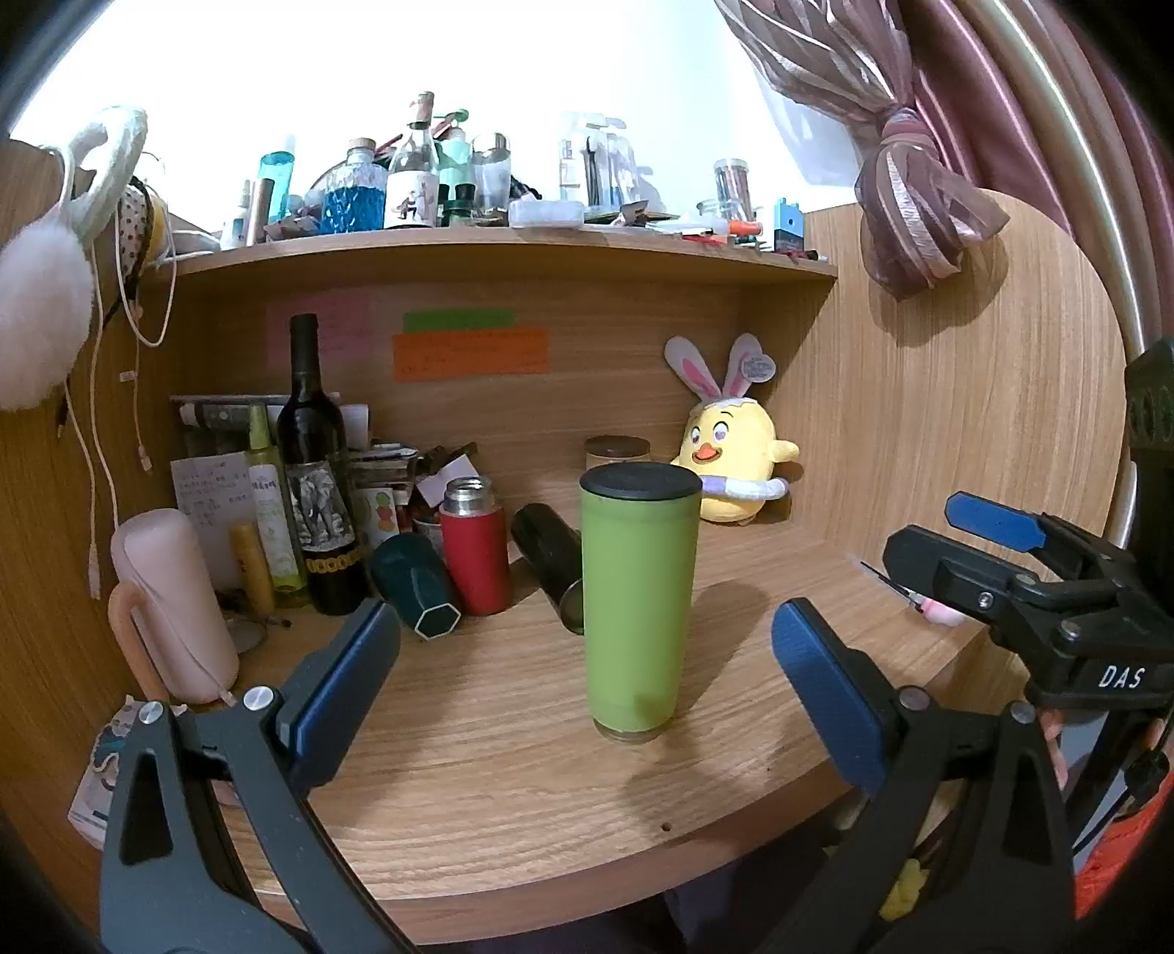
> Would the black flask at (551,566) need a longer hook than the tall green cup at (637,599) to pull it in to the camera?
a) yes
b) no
a)
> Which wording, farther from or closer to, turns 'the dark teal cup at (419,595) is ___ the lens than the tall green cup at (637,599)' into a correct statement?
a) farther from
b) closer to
a)
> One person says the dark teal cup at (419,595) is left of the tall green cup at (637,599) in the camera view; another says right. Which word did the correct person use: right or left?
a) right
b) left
b)
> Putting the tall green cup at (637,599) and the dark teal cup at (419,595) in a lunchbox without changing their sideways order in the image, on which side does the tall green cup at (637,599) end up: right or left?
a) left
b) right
b)
